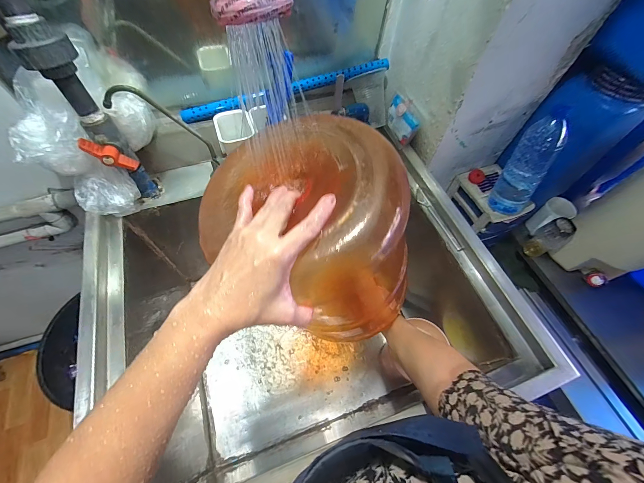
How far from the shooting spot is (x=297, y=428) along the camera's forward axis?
2.459 ft

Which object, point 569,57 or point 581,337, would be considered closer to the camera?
point 569,57

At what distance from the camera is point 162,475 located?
0.449 meters

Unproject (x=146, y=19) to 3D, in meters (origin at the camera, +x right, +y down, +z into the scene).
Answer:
(-0.656, -0.830, 1.054)

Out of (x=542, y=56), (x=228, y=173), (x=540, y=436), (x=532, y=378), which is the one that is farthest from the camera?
(x=542, y=56)

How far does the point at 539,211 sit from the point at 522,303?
50.2 centimetres

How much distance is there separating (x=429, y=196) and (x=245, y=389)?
2.309 feet

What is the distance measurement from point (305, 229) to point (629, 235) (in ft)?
3.292

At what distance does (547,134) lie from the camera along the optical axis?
0.564 meters

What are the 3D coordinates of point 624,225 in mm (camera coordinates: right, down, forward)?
(829, -43, 774)

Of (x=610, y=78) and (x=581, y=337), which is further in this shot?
(x=581, y=337)

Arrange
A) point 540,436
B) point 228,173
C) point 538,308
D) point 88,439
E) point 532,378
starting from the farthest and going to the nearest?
point 538,308, point 532,378, point 228,173, point 540,436, point 88,439

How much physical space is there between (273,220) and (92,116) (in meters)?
0.448

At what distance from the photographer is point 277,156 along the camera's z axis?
1.113ft

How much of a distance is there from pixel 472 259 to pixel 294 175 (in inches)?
16.38

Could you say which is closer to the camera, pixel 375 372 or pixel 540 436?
pixel 540 436

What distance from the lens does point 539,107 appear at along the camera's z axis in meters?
0.661

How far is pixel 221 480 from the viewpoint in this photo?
68.2cm

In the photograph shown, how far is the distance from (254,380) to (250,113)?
695 mm

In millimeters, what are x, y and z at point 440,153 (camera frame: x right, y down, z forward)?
(278, -206, 664)

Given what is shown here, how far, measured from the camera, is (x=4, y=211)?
68.0 centimetres

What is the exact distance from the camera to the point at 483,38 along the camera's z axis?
1.497 ft

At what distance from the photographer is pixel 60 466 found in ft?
0.606
